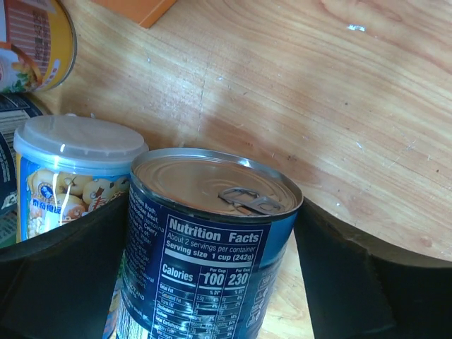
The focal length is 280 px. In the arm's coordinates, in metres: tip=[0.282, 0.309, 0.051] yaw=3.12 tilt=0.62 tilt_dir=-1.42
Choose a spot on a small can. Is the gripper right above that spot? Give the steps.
Small can: pixel (18, 109)
Spot straight below the gripper: (212, 203)
Gap right in the image ≈ -0.120 m
Gap up in the image ≈ 0.048 m
Image right, in the arm's axes = (cos(yaw), sin(yaw)) = (cos(3.12), sin(3.12)) = (-1.000, 0.022)
Image up, in the arm's axes = (-sin(yaw), cos(yaw)) = (-0.022, -1.000)
Move = gap right × image right + gap up × image up = -0.120 × (-1.000, 0.022) + 0.048 × (-0.022, -1.000) = (0.119, -0.051) m
Goal = tip + move = (0.282, 0.309) + (0.119, -0.051) = (0.401, 0.258) m
Distance to move = √(0.119² + (-0.051)²) = 0.129 m
Lined up (within 0.02 m)? 0.129 ≥ 0.02, so no
